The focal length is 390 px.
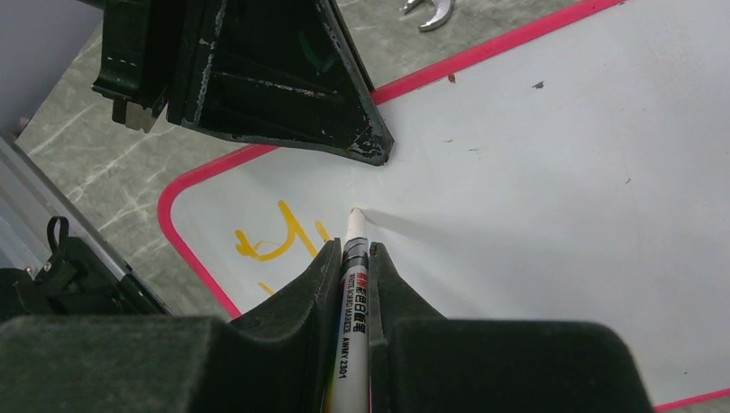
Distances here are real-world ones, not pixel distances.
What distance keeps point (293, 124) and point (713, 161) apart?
19.2 centimetres

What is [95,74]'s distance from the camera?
17.92 inches

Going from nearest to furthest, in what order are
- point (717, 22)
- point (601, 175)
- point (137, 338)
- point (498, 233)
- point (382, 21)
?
point (137, 338), point (717, 22), point (601, 175), point (498, 233), point (382, 21)

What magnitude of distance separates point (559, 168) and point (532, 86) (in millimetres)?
44

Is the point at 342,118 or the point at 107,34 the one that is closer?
the point at 107,34

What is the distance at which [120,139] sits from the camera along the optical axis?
0.435 meters

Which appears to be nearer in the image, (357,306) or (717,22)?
(357,306)

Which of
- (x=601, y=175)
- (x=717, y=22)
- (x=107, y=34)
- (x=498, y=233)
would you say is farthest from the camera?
(x=498, y=233)

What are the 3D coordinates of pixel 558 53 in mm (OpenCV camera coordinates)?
(78, -62, 154)

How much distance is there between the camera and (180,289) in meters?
0.394

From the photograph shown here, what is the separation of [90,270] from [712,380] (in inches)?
21.42

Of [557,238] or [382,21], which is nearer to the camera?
[557,238]

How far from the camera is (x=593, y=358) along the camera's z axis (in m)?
0.032

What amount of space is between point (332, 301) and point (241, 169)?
10.0 cm

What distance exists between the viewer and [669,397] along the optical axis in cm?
26.2

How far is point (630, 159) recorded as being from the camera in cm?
17.8

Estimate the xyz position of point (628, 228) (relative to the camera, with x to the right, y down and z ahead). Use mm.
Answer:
(134, 11, 196)

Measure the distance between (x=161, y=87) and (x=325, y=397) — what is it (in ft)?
0.327

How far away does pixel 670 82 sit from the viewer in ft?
0.525

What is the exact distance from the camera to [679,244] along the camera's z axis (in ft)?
0.654

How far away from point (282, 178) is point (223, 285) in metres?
0.074

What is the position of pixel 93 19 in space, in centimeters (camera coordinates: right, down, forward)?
(-32.7, -22.5, 46.8)

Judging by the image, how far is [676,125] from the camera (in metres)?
0.169
